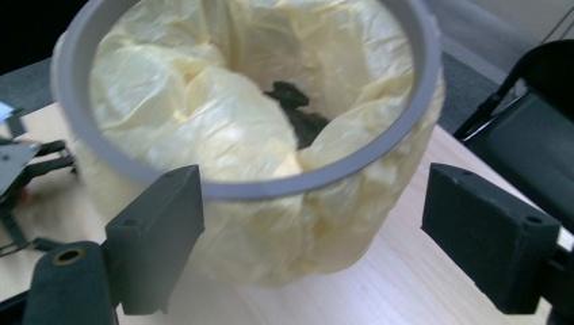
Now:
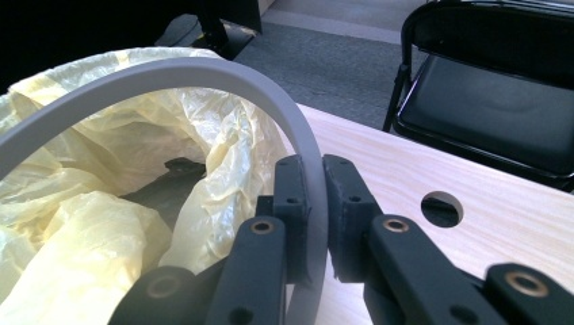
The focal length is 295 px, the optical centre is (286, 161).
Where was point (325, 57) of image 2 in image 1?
hidden
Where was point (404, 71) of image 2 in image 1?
[494, 100]
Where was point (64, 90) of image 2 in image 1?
out of view
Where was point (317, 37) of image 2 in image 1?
hidden
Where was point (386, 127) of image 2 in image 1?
hidden
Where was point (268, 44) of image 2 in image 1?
hidden
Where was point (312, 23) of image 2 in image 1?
hidden
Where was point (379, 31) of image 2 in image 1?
[471, 55]
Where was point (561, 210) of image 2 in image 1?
out of view
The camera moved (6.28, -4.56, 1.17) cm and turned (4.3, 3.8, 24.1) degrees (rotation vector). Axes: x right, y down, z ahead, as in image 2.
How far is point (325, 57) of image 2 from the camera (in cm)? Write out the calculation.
Match in image 1: hidden, so can't triangulate
Depth ~ 152.6 cm
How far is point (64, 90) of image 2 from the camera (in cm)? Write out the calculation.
Match in image 1: out of view, so can't triangulate
Depth ~ 21.6 cm
